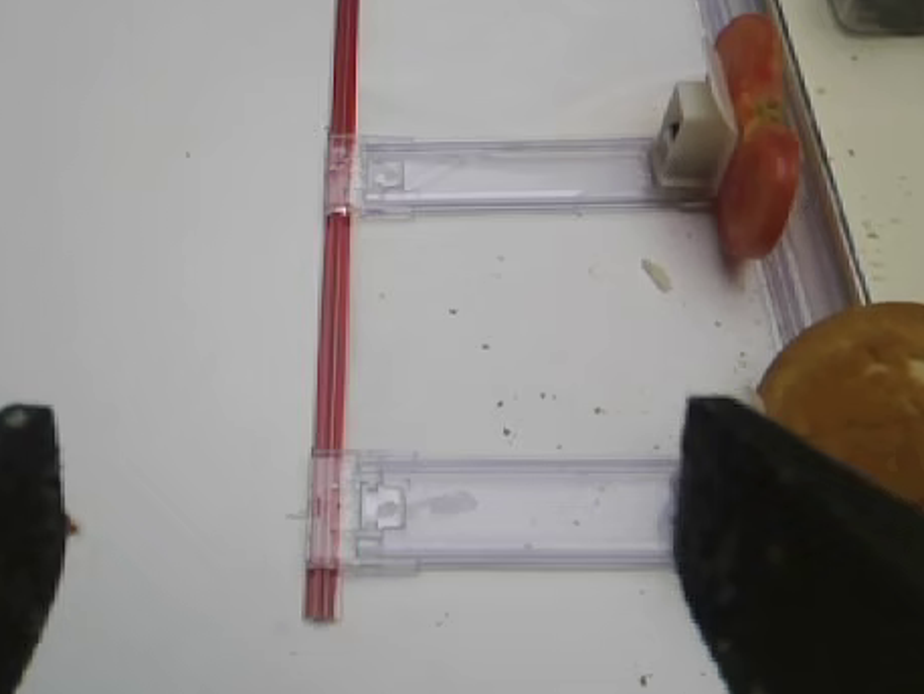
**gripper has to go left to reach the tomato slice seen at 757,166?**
nope

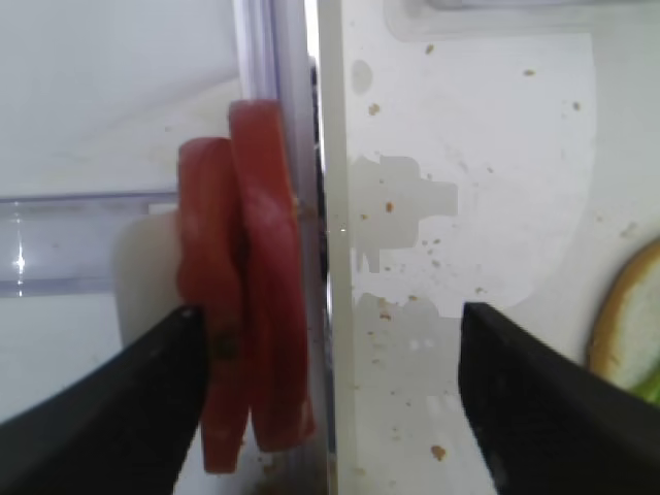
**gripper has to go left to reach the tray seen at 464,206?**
nope

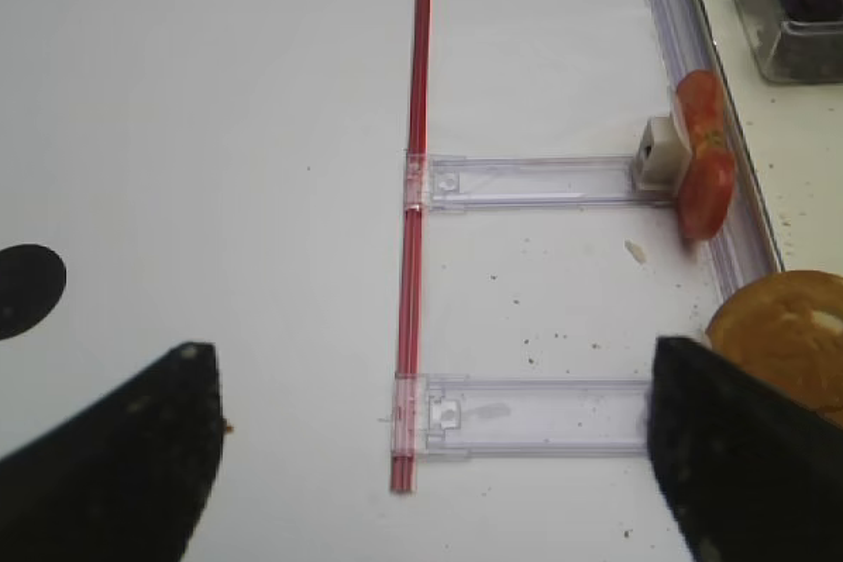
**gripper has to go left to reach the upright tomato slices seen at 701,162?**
nope

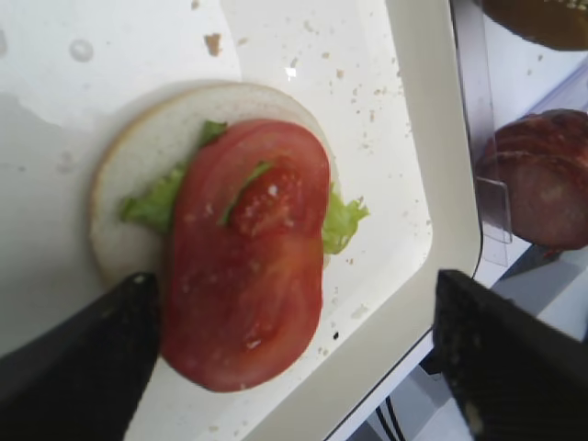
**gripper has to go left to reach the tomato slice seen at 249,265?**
yep

